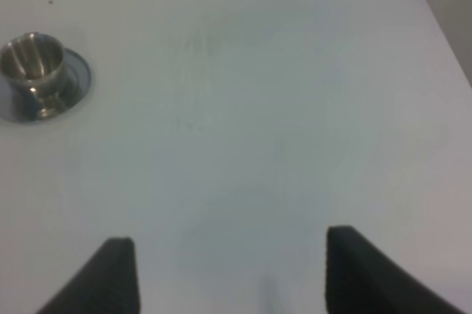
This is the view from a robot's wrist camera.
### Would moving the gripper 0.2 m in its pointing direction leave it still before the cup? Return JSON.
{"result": true}

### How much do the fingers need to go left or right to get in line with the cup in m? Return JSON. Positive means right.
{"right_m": -0.158}

